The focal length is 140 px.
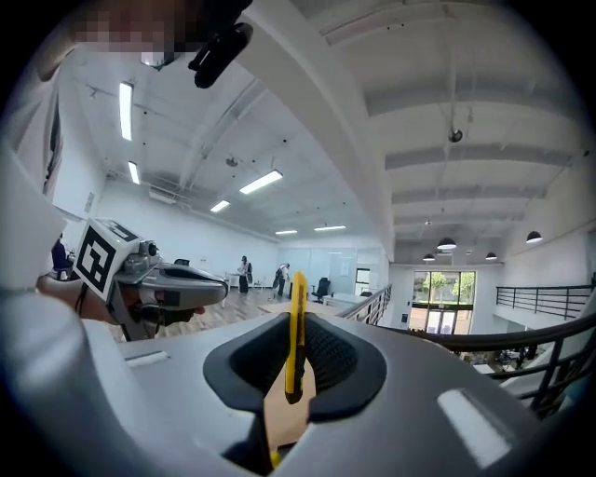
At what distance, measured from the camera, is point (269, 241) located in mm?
6637

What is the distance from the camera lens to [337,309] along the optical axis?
1928mm

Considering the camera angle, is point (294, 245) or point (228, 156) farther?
point (294, 245)

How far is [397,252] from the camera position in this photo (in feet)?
19.317

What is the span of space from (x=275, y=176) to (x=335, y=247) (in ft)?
13.370

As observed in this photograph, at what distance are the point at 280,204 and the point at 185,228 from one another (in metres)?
3.700

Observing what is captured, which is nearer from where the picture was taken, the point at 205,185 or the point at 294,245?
the point at 205,185

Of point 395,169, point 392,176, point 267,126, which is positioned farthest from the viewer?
point 392,176

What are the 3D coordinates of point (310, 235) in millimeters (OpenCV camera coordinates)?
(575, -280, 6172)

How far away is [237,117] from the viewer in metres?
1.723

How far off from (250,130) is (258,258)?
16.584 feet

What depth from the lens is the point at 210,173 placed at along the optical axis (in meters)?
3.477

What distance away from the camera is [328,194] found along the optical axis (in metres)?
4.234

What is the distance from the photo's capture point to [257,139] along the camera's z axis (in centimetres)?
239.4

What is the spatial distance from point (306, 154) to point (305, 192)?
1.565 meters

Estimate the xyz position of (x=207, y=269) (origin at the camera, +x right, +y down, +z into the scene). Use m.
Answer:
(-3.484, 1.084, 4.848)

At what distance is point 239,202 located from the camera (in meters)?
5.289

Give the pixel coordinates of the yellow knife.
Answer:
(295, 321)
